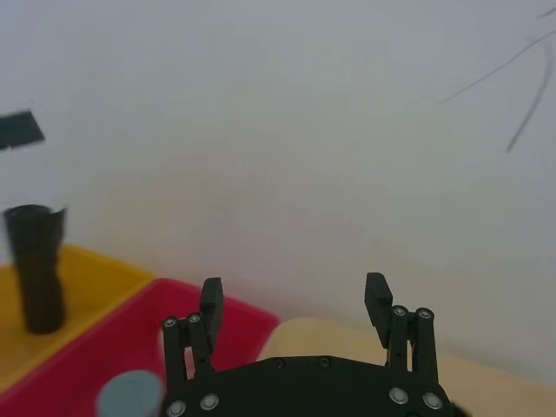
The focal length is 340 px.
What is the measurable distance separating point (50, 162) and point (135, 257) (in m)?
0.213

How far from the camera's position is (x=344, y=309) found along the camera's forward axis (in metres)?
0.483

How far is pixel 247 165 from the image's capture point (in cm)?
46.2

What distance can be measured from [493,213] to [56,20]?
0.633 meters

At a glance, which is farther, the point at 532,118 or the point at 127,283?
the point at 127,283

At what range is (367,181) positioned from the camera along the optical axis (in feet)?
1.382

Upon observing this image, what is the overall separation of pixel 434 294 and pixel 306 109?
28.6 centimetres

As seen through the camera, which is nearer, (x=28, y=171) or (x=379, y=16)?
(x=379, y=16)

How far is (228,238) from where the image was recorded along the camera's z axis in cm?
50.7

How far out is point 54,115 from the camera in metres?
0.536

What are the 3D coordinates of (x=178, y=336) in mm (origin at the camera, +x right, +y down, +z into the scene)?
(-41, 53, 140)

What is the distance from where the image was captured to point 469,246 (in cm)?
40.8

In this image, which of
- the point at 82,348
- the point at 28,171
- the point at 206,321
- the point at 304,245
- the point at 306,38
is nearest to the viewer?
the point at 206,321

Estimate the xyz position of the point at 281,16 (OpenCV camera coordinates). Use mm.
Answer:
(4, -224, 397)

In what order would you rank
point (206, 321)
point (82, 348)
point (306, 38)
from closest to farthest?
point (206, 321)
point (82, 348)
point (306, 38)

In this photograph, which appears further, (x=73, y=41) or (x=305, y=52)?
(x=73, y=41)

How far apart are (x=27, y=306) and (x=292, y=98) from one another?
41.1cm

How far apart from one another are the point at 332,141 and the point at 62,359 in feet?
1.210

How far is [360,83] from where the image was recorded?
15.45 inches

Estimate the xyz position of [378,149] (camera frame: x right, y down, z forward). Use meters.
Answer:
(0.119, -0.069, 0.407)

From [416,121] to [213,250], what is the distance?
0.331 metres

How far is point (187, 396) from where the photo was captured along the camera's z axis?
0.101 meters

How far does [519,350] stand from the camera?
16.78 inches
